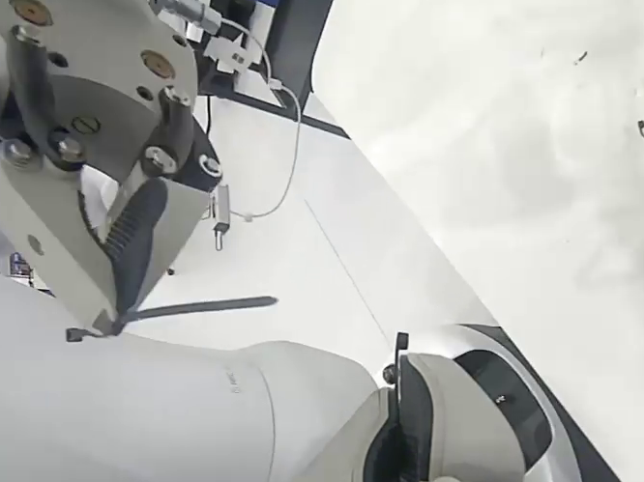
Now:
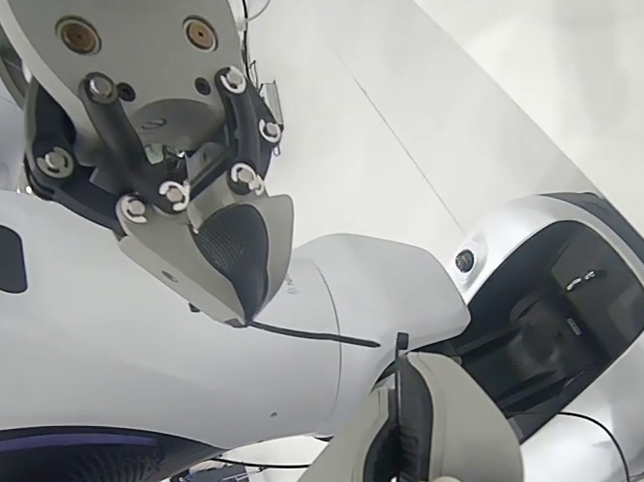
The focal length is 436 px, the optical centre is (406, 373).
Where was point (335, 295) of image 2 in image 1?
[274, 396]
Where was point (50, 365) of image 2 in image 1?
out of view
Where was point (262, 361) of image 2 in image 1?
[202, 448]
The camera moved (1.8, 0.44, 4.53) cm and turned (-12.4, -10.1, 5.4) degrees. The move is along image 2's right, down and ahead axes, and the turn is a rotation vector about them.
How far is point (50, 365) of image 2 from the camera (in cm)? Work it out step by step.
In image 1: out of view, so can't triangulate
Depth by eye ≈ 30.6 cm
